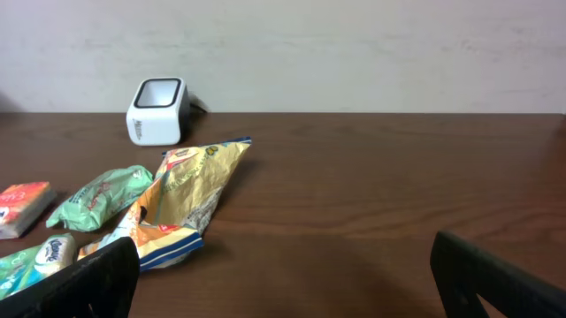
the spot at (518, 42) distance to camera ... 0.526m
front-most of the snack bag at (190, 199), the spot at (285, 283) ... the spot at (285, 283)
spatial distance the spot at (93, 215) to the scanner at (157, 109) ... 0.221m
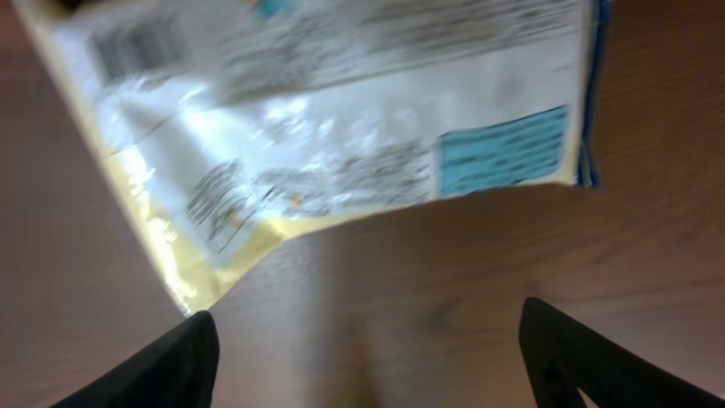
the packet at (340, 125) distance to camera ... 0.182m
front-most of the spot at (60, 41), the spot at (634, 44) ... the spot at (60, 41)
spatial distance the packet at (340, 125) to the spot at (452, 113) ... 0.059m
